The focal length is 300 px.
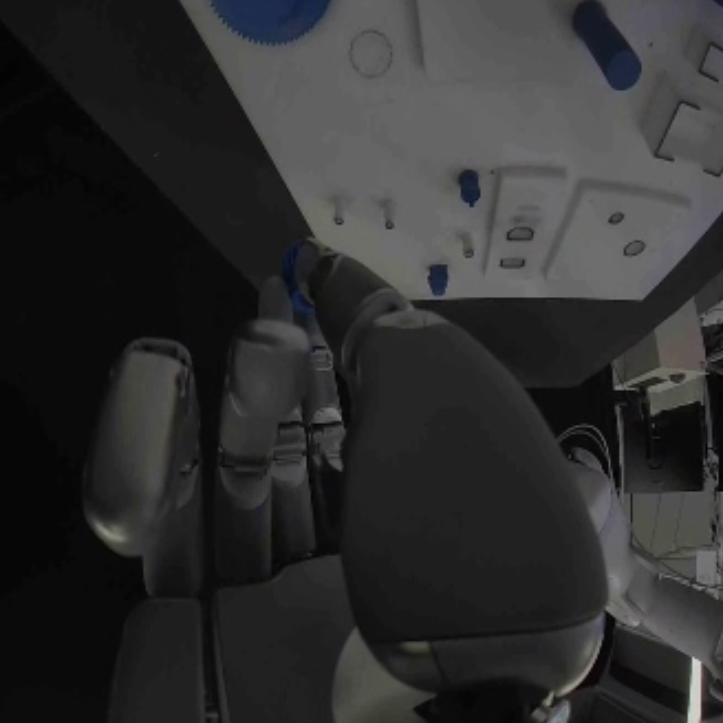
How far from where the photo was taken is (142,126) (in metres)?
0.158

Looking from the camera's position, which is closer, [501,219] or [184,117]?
[184,117]

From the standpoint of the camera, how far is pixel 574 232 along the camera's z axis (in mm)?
208

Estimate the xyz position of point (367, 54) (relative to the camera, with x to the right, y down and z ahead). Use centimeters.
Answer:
(0.3, -13.4, 12.9)

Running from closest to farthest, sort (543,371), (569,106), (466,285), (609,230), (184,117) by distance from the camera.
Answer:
(569,106)
(184,117)
(609,230)
(466,285)
(543,371)

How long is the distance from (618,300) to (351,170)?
345 mm

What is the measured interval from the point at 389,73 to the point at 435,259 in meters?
0.166

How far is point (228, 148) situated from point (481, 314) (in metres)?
0.330

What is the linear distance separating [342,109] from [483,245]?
6.45 inches

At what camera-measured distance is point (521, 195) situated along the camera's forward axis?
18.9cm

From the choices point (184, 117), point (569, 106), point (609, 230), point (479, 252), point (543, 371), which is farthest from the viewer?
point (543, 371)

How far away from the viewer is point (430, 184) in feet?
0.676

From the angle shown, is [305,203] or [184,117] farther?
[305,203]

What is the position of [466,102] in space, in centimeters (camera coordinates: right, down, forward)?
(6.2, -12.5, 14.6)

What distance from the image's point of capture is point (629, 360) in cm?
116.4

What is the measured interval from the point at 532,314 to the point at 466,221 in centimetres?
19.2

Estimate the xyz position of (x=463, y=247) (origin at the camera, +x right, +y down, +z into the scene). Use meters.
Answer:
(0.091, -0.082, 0.248)

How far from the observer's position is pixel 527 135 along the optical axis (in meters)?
0.155

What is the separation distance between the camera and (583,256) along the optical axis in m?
0.233

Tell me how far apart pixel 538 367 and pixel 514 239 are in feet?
1.275

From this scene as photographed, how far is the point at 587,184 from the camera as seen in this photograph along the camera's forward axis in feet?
0.554

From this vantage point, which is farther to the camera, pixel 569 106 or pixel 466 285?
pixel 466 285

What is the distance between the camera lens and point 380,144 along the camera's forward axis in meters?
0.181
